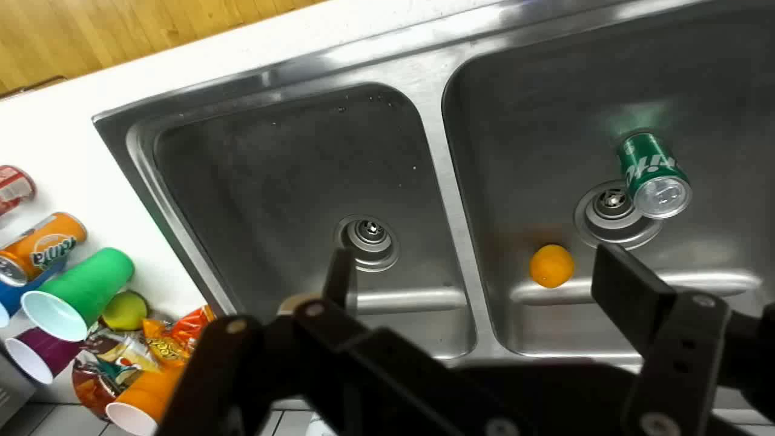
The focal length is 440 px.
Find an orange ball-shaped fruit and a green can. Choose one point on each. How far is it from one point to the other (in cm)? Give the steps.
Orange ball-shaped fruit: at (551, 266), depth ≈ 61.3 cm
Green can: at (645, 158), depth ≈ 48.2 cm
Offset across the image ≈ 14.2 cm
Depth offset = 61.3 - 48.2 = 13.1 cm
Total distance = sqrt(offset across the image^2 + depth offset^2) = sqrt(14.2^2 + 13.1^2) = 19.3 cm
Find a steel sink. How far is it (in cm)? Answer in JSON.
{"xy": [451, 199], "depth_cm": 49.7}
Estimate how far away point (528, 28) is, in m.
0.40
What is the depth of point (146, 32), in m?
1.54
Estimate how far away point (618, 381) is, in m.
0.09
